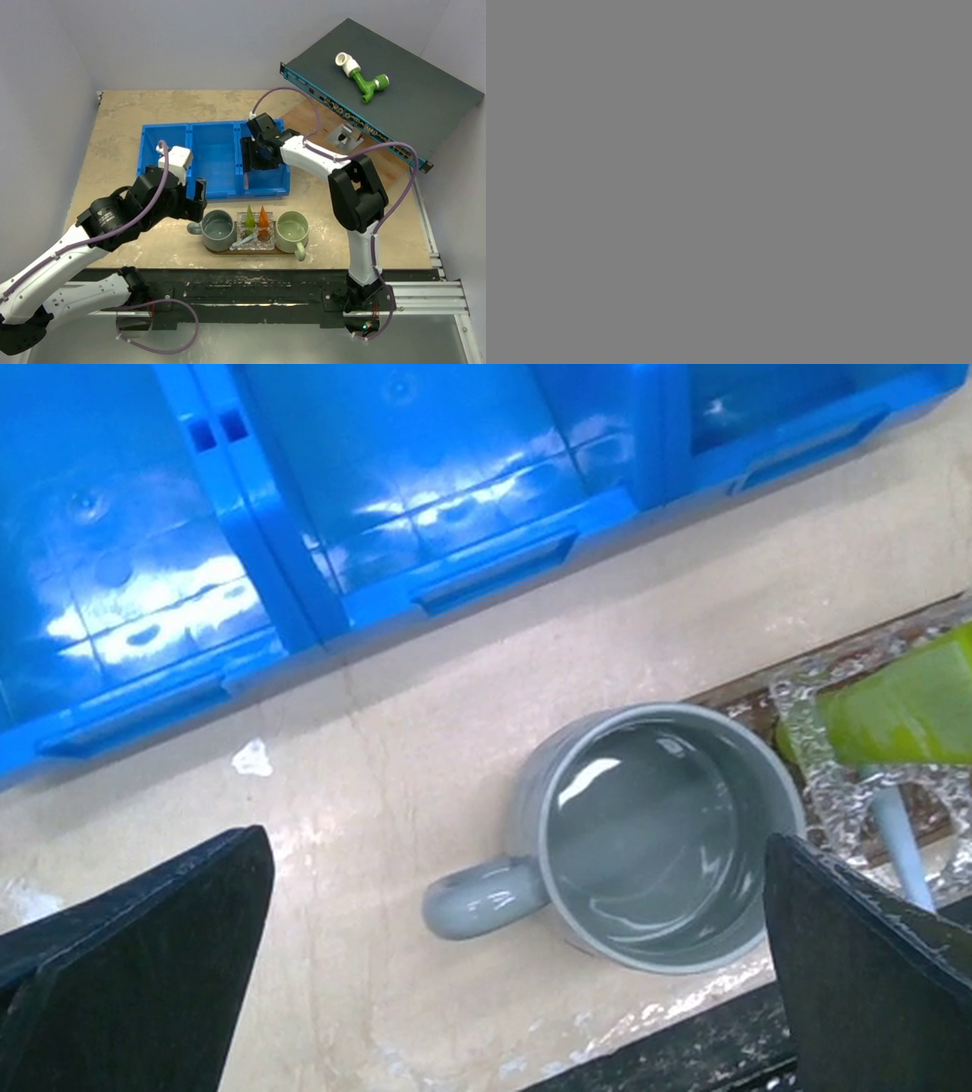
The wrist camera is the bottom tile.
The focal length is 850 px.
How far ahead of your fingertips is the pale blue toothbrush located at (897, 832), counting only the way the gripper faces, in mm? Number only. 82
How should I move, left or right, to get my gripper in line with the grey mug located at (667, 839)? right
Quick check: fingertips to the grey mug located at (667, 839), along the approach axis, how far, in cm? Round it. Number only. 12
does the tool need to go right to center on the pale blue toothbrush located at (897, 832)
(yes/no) Yes.
